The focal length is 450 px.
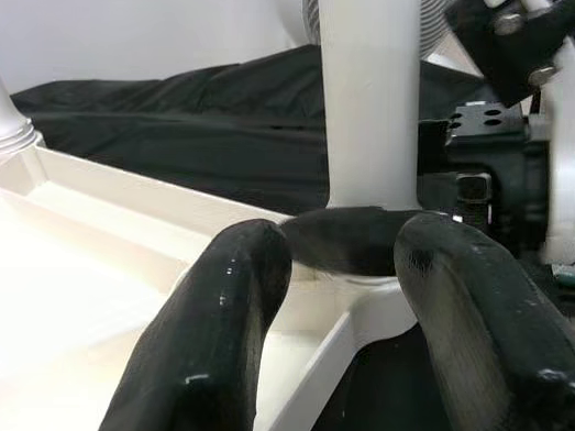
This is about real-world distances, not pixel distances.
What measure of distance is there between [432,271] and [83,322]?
224 millimetres

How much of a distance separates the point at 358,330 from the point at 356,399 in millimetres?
30

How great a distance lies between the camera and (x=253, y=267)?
76mm

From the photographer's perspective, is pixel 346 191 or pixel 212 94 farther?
pixel 212 94

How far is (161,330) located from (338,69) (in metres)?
0.136

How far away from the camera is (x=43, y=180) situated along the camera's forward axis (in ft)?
1.207

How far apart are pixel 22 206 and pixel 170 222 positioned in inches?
4.99

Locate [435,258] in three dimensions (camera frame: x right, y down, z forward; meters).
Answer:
(0.026, 0.008, 0.077)

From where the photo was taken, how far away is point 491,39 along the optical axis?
0.442 ft

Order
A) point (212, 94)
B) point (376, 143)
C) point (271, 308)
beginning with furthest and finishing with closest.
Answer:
point (212, 94) → point (376, 143) → point (271, 308)

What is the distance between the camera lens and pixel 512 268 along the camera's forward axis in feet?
0.224

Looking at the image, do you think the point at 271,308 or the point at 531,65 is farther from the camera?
the point at 531,65

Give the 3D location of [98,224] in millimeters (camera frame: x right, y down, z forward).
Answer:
(-129, 6, 310)

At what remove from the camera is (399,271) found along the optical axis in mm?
102

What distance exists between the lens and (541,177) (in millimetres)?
153

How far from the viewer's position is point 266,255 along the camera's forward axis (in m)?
0.085

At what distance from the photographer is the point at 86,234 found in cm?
29.6

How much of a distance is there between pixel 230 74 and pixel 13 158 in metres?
0.263

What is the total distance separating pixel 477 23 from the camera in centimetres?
13.4

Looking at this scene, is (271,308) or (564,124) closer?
(271,308)

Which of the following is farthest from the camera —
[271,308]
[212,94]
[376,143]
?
[212,94]

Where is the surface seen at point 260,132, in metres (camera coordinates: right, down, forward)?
(-0.025, -0.078, 0.420)

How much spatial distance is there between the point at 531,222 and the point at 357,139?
0.071m
